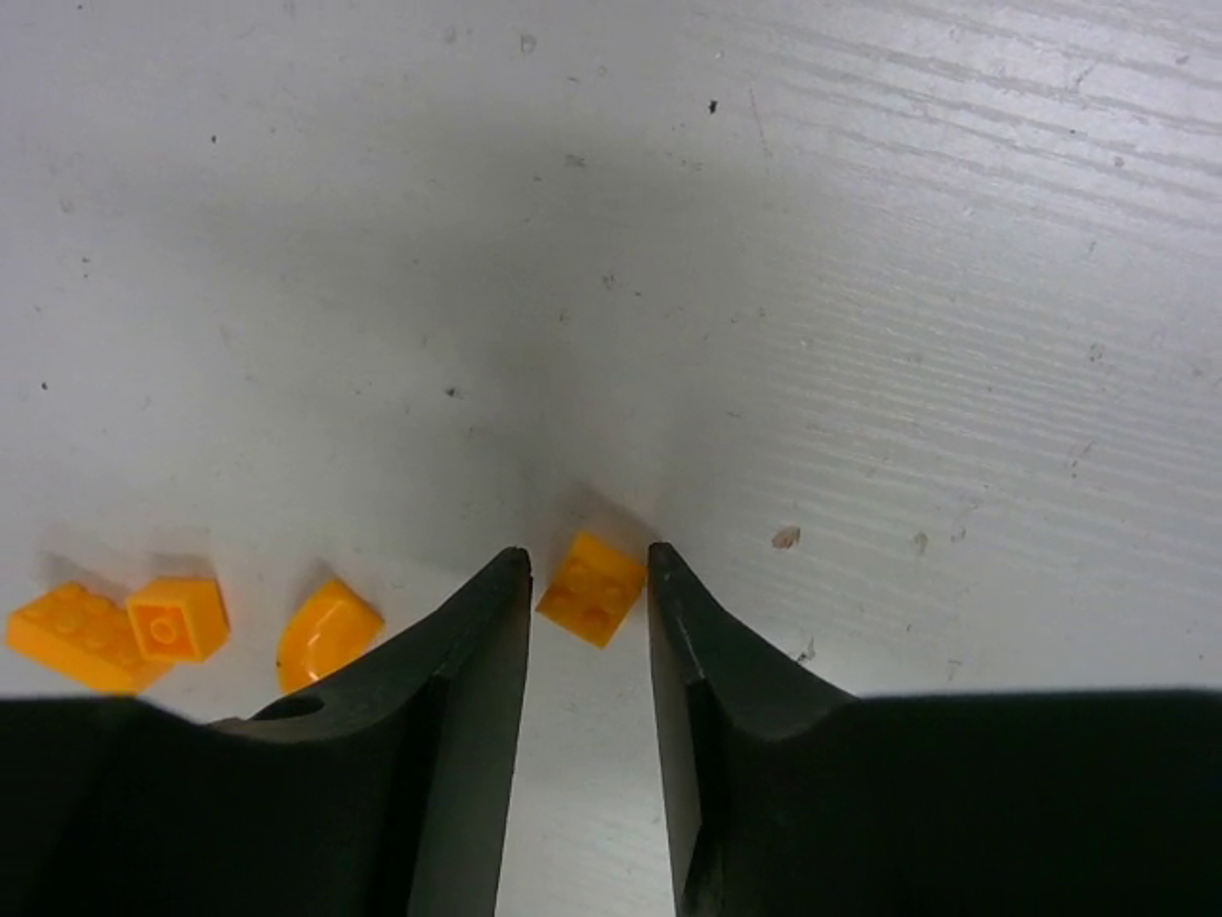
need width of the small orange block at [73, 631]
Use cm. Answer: 1.8
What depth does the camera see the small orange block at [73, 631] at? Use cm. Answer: 17.0
